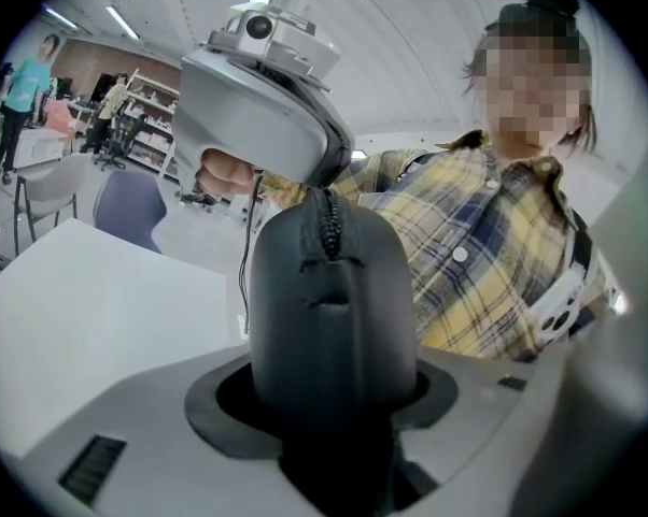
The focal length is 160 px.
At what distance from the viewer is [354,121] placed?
236.8 cm

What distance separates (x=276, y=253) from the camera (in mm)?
64

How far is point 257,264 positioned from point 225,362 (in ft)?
0.174

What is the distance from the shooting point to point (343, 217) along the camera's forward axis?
0.067 metres

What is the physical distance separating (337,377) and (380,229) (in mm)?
62

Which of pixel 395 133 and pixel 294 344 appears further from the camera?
pixel 395 133

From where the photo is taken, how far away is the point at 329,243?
6.1 cm

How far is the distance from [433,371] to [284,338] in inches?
2.74

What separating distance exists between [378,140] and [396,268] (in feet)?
11.097

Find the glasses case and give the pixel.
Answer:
(333, 298)

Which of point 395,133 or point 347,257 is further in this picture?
point 395,133

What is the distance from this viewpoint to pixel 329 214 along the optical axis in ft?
0.218

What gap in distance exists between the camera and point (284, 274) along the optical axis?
60mm

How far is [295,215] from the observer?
7.0 cm

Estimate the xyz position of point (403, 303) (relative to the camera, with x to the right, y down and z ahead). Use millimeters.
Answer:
(33, 19, 62)

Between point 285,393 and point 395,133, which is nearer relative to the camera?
point 285,393

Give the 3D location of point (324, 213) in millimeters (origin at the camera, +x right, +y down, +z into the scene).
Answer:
(0, -19, 66)

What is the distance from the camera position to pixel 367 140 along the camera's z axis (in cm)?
267.6
